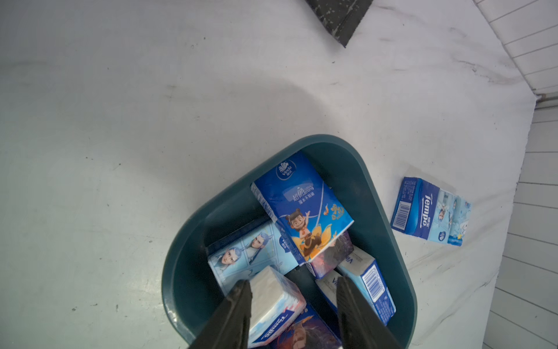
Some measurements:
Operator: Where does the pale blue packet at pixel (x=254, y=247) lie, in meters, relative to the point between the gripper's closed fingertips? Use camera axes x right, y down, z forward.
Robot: (-0.028, 0.006, 0.067)
